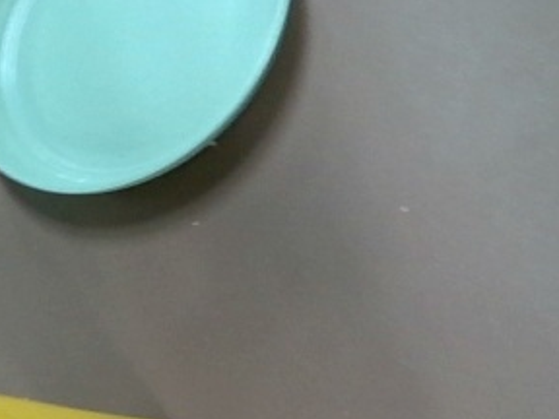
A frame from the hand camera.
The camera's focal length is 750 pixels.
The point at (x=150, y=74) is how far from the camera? 40.4 centimetres
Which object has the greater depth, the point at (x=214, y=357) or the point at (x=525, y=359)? the point at (x=214, y=357)
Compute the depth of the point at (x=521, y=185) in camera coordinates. 32.4 centimetres
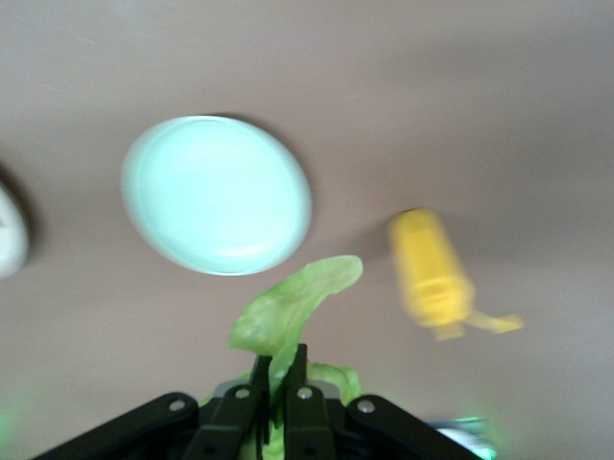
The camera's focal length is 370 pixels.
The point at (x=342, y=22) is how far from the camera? 34.0 centimetres
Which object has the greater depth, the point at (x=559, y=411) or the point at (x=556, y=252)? the point at (x=559, y=411)
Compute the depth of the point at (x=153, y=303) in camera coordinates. 53.5 centimetres
